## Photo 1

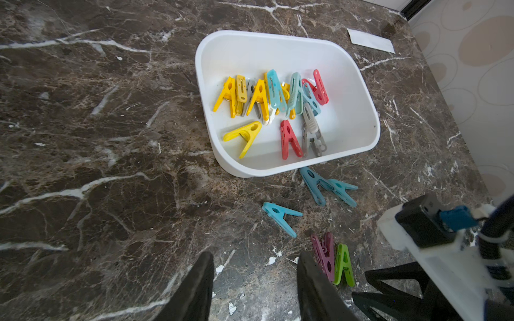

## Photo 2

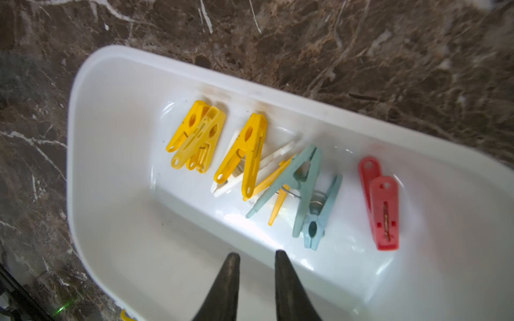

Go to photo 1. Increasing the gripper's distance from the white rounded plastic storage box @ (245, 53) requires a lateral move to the right.
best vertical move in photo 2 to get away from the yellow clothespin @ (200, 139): down
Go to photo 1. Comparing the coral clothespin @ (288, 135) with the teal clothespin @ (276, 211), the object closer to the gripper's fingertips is the teal clothespin.
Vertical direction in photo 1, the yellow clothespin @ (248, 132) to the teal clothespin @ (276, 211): down.
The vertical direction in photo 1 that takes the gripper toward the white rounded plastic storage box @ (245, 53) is up.
